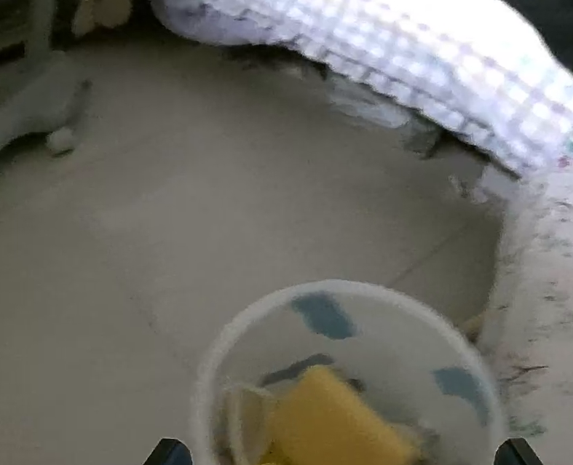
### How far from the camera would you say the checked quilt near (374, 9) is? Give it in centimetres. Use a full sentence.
The picture puts the checked quilt near (374, 9) at a depth of 63.4 cm.

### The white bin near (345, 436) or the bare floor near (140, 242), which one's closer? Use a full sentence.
Depth-wise, of the bare floor near (140, 242) and the white bin near (345, 436), the nearer is the white bin.

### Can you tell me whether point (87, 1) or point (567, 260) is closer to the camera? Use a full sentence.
Checking point (87, 1) against point (567, 260), the one with less depth is point (567, 260).

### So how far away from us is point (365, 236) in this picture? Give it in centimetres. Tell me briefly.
The distance from the camera to point (365, 236) is 75.9 cm.

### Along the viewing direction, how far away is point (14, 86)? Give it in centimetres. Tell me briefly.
The depth of point (14, 86) is 84.5 cm.

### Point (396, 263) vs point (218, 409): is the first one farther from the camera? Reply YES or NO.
YES.

